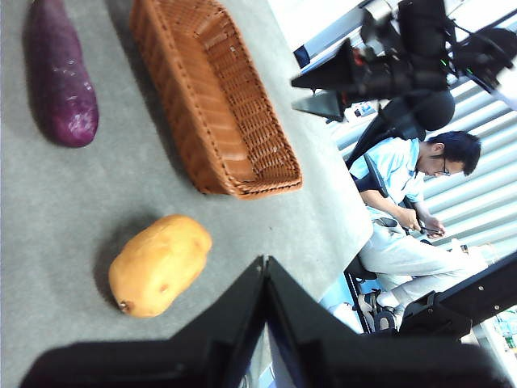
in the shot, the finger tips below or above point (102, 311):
Above
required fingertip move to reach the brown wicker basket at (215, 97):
Left: 2.7 inches / up: 0.7 inches / forward: 16.5 inches
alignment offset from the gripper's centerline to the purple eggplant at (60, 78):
Left: 6.0 inches / up: 2.2 inches
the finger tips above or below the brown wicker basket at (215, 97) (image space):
Below
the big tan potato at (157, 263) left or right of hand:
Left
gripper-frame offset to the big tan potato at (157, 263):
Left: 2.9 inches / down: 2.5 inches / forward: 4.3 inches
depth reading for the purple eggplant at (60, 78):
11.0 inches
